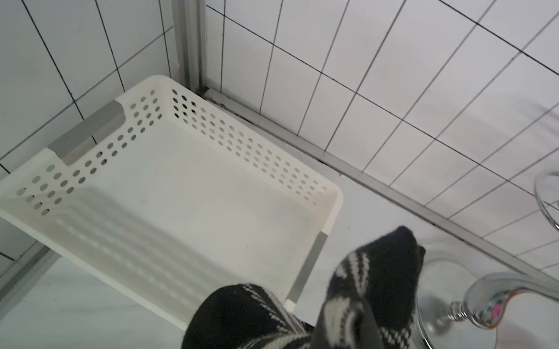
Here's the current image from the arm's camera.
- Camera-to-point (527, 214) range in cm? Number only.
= 43.0
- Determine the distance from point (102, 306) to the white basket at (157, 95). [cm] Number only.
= 24.6
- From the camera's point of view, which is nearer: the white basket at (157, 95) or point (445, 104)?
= point (445, 104)
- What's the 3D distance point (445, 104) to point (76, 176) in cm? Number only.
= 47.1
